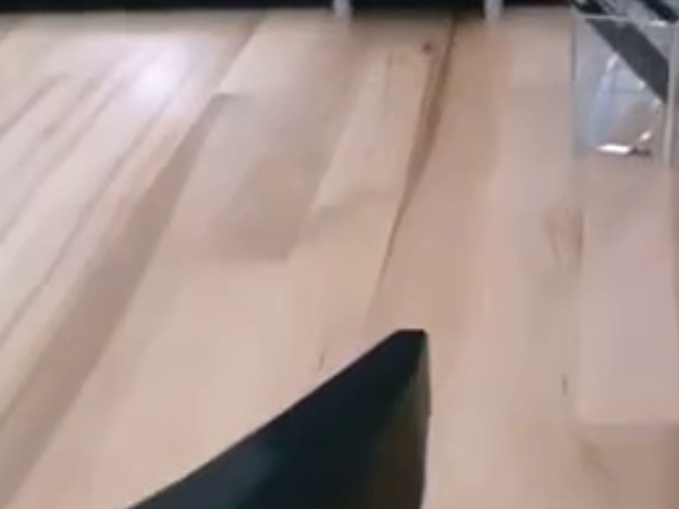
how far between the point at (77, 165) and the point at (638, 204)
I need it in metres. about 0.310 m
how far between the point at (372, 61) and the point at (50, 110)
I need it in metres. about 0.198 m
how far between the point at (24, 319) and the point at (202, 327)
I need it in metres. about 0.084 m
